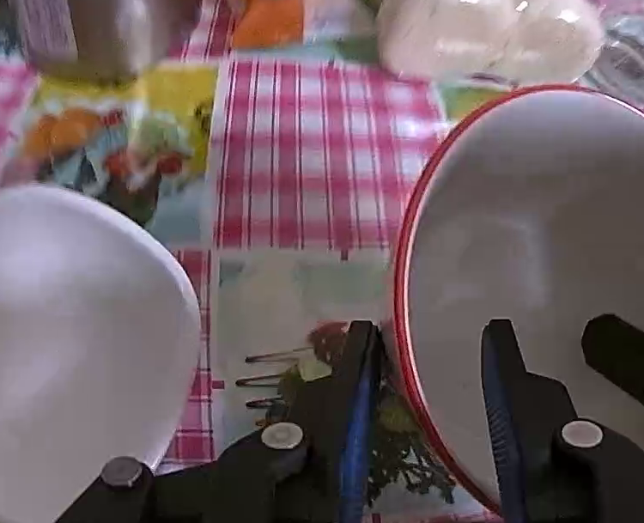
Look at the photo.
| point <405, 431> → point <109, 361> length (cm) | 12.3 |
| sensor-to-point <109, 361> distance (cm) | 18.9 |
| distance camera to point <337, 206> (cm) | 25.6 |
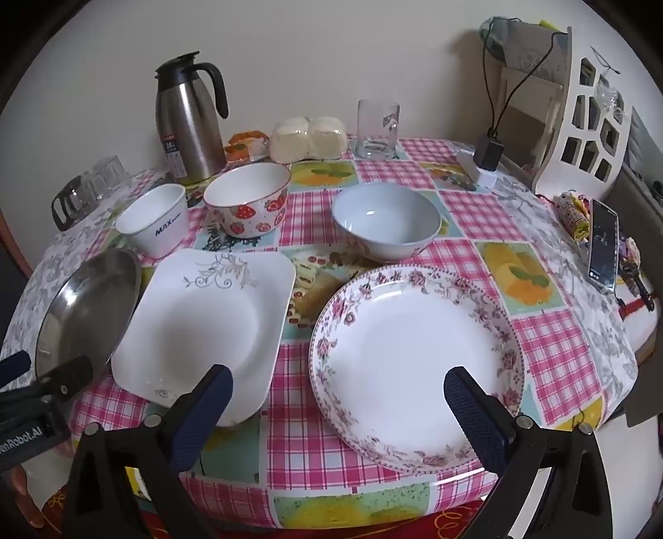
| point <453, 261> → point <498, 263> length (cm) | 6.9 |
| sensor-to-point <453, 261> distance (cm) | 27.7 |
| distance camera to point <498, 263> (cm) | 27.7 |
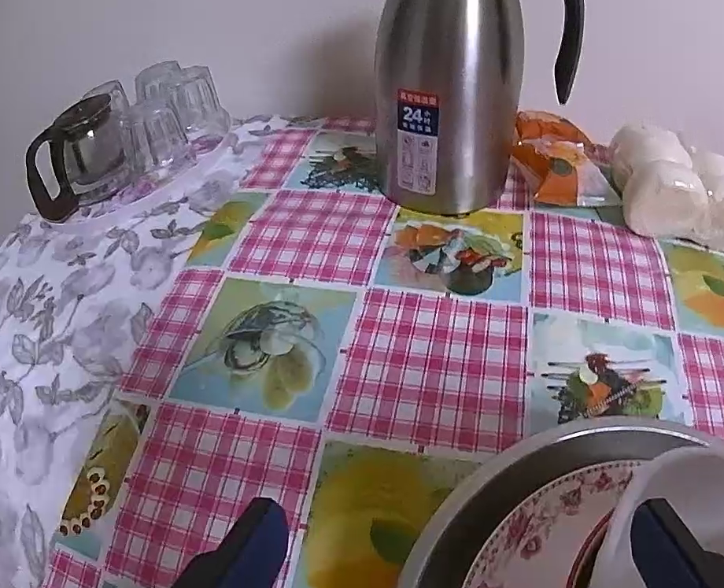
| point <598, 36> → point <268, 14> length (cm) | 39.0 |
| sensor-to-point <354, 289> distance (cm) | 37.3 |
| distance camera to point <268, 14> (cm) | 52.9 |
